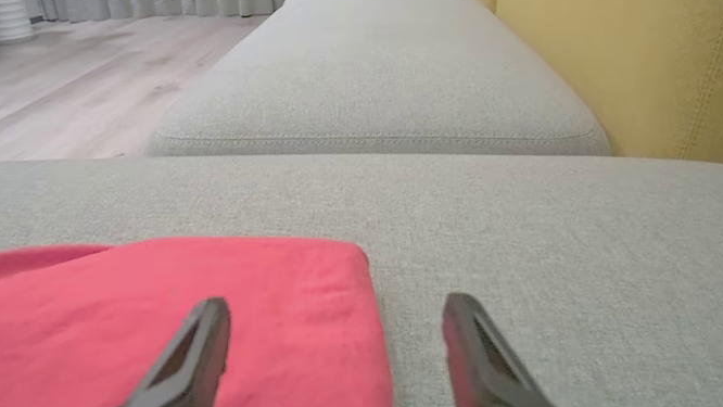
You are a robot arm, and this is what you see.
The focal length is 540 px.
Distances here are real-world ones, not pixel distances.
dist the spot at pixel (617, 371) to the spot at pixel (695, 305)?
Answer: About 7.2 cm
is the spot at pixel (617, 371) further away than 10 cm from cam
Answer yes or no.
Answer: Yes
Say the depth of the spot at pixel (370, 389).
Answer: About 16.8 cm
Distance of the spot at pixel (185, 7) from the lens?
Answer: About 365.1 cm
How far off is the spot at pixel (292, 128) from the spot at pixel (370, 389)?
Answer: About 47.4 cm
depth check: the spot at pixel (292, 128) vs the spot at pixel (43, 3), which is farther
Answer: The spot at pixel (43, 3)
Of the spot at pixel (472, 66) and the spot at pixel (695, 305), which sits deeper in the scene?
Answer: The spot at pixel (472, 66)
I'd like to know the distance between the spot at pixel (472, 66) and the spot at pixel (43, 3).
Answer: About 386.9 cm
